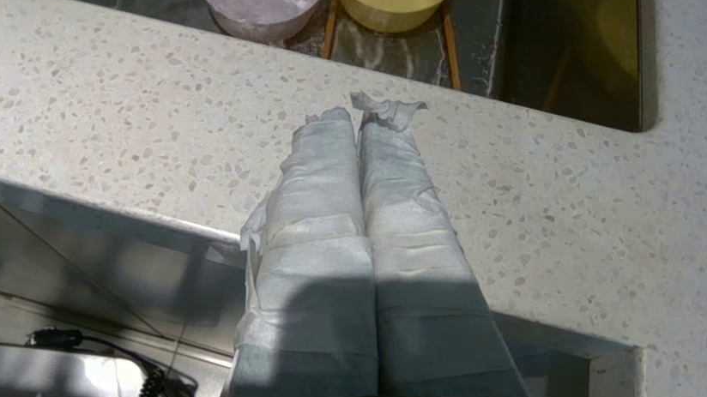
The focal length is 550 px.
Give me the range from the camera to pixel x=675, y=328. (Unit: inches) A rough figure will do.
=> 9in
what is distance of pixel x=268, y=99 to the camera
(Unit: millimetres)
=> 249mm
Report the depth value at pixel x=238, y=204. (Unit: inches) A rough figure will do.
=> 9in
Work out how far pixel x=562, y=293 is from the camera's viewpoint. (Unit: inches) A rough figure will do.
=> 9in
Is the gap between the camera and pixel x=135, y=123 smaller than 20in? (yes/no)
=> yes
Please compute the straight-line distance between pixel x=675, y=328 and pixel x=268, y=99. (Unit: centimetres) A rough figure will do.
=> 19cm
